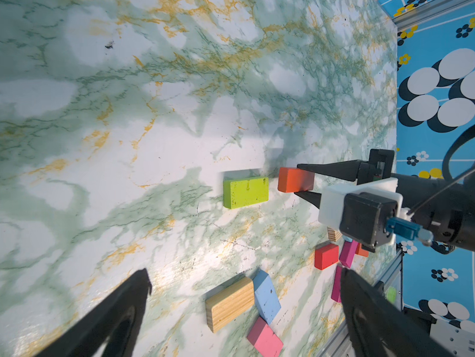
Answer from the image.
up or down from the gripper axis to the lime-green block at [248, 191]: down
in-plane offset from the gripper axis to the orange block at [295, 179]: right by 7 cm, then down by 4 cm
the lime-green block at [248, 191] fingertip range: 15 cm
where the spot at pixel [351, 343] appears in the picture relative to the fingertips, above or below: below
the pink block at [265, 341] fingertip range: 24 cm
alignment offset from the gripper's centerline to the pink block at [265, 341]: right by 3 cm, then down by 23 cm
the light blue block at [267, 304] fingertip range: 21 cm
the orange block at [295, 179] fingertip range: 18 cm
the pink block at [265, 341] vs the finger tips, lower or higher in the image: lower
